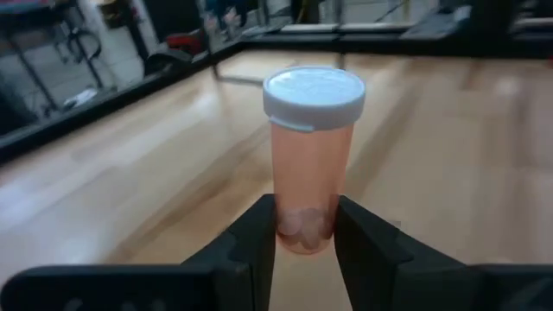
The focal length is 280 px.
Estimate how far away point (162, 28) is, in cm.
427.1
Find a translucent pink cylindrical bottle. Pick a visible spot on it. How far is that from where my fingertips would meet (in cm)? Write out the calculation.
Where the fingertips would meet: at (305, 207), depth ≈ 11.0 cm
Translucent pink cylindrical bottle: at (314, 95), depth ≈ 6.8 cm
Ahead = object depth - fingertip depth = 6.8 - 11.0 = -4.2 cm
Right of the fingertips ≈ -0.2 cm
Down from the fingertips ≈ -3.4 cm
Distance = √(ahead² + right² + down²) = √((-4.2)² + (-0.2)² + (-3.4)²) = 5.4 cm
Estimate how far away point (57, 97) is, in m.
2.991
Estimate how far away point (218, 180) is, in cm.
20.8
